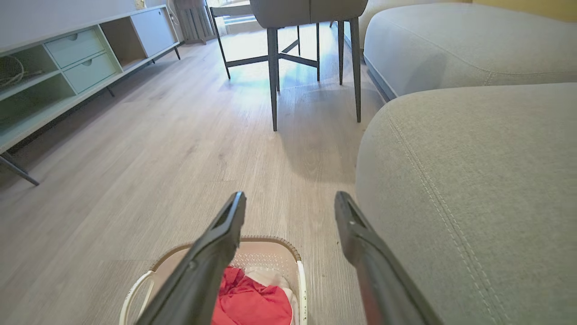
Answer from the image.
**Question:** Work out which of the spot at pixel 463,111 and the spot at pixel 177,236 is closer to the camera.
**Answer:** The spot at pixel 463,111.

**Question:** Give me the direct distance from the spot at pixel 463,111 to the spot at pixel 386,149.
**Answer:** 11.8 centimetres.

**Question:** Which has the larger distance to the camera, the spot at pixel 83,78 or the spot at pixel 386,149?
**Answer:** The spot at pixel 83,78.

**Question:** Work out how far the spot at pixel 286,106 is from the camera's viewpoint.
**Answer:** 122.5 centimetres.

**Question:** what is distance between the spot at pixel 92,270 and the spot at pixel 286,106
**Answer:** 102.3 centimetres.

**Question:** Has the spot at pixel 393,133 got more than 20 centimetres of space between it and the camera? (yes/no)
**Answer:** Yes.

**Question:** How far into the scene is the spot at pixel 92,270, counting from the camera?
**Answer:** 60.6 centimetres.

